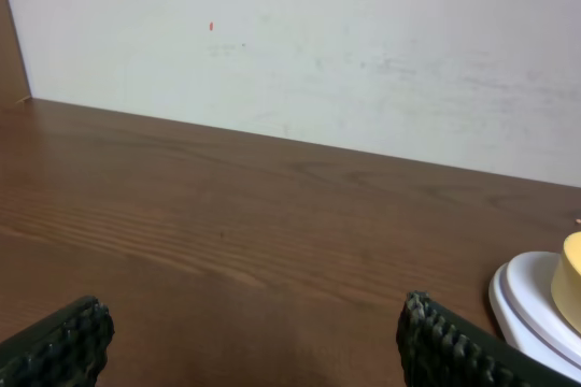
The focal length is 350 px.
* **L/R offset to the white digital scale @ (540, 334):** Right by 8.7 in.
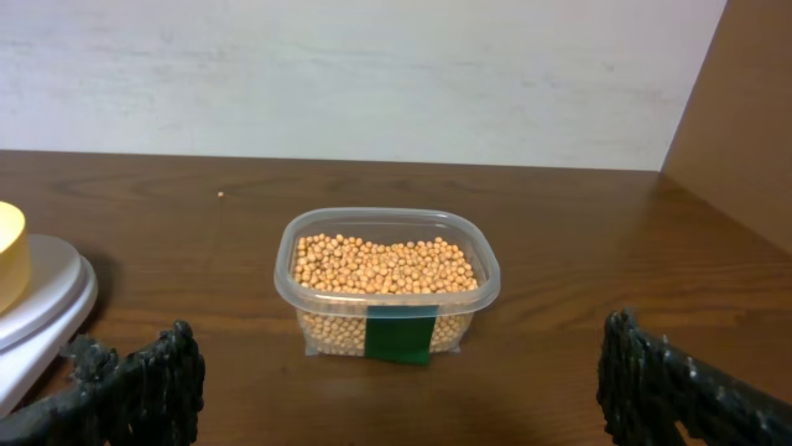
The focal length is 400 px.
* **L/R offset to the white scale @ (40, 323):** Left by 9.2 in.
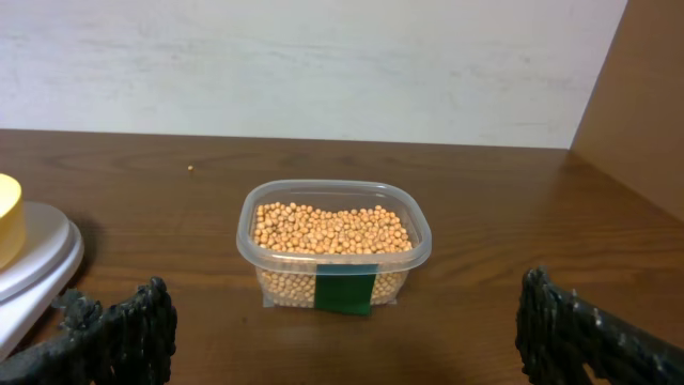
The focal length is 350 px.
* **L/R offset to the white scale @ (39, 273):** Left by 9.2 in.
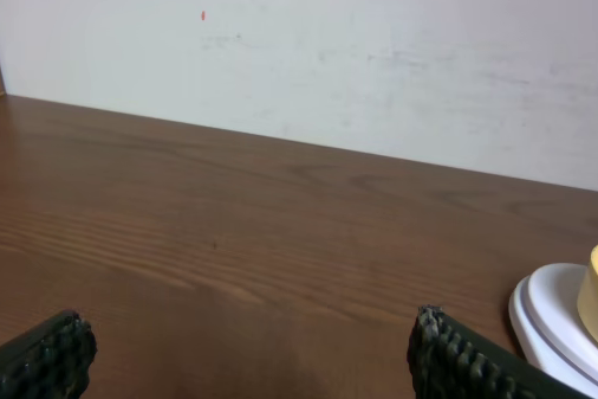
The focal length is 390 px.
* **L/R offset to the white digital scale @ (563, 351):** Right by 8.6 in.
